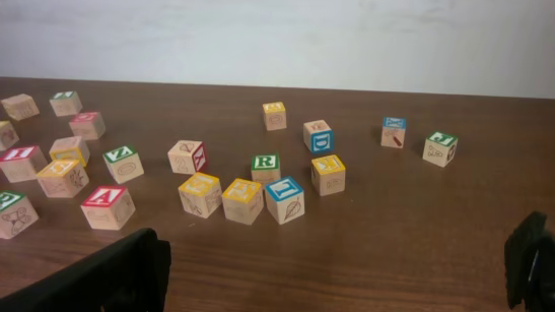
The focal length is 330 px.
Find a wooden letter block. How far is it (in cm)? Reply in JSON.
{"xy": [18, 215], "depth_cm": 32.4}
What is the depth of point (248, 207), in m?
0.323
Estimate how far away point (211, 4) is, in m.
0.592
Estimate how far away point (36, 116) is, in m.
0.543
